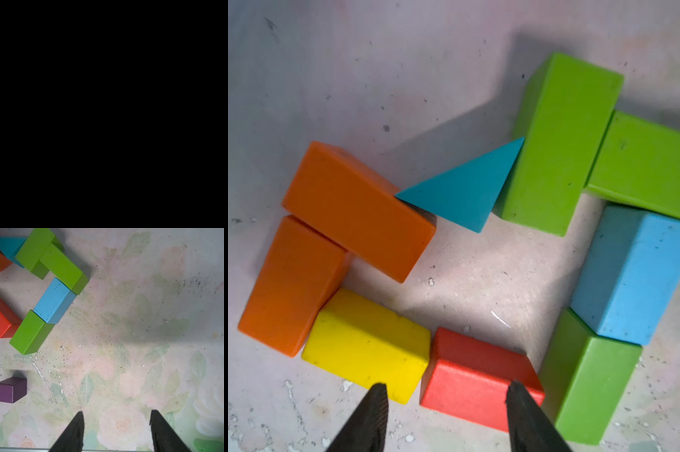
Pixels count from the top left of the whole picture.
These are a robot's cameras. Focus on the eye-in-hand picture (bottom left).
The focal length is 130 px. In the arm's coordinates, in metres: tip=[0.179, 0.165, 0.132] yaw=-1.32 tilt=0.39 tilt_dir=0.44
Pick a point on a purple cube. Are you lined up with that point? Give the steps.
Purple cube: at (11, 389)
Going straight down, the gripper lands at: (120, 367)
Offset right in the picture ≈ -0.173 m
Offset up in the picture ≈ -0.030 m
Picture right, in the arm's axes = (cos(yaw), sin(yaw)) = (cos(-1.32), sin(-1.32)) = (0.248, -0.969)
Picture up, in the arm's axes = (-sin(yaw), cos(yaw)) = (0.969, 0.248)
Move = offset right × picture right + offset up × picture up = -0.173 × (0.248, -0.969) + (-0.030) × (0.969, 0.248) = (-0.072, 0.160) m
New position = tip + move = (0.179, 0.165) + (-0.072, 0.160) = (0.107, 0.325) m
Length of the move = √((-0.072)² + 0.160²) = 0.175 m
Lined up (within 0.02 m)? 0.175 ≥ 0.02, so no
